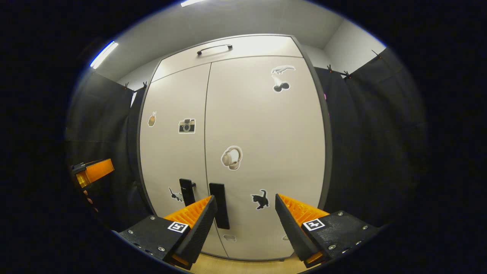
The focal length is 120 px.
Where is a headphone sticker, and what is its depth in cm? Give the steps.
Location: (232, 155)
Endpoints: (223, 152), (241, 161)
Size in the image = √((241 - 223)² + (161 - 152)²) = 20 px
Real size ≈ 4.4 cm
Depth = focal length · real size / size in the image = 120 · 4.4 / 20 = 26.4 cm
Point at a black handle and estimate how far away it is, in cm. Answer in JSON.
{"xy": [217, 187], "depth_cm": 23.4}
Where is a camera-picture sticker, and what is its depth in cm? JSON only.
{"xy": [187, 125], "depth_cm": 27.6}
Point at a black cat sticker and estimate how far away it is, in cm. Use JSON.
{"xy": [259, 199], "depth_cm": 23.8}
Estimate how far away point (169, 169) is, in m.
0.28
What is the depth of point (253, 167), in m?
0.25
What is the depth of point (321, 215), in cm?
7.2
